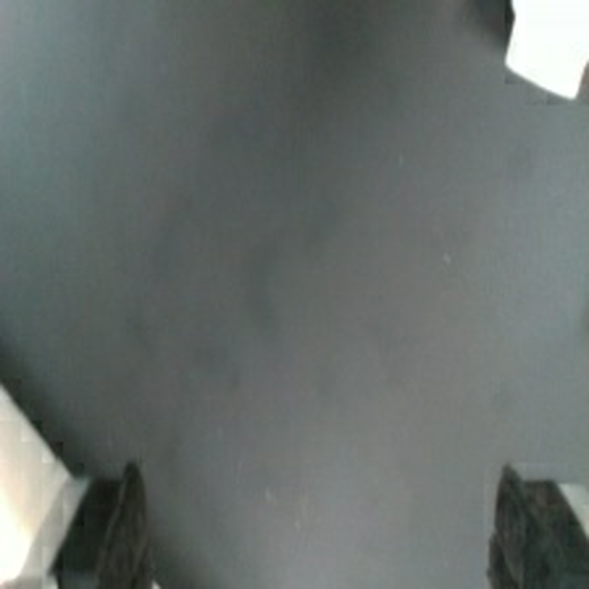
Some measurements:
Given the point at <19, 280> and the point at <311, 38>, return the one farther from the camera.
The point at <19, 280>.
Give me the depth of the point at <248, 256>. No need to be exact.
163 mm.
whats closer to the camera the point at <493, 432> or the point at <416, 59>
The point at <416, 59>.
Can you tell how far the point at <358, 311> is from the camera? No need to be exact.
164 mm.
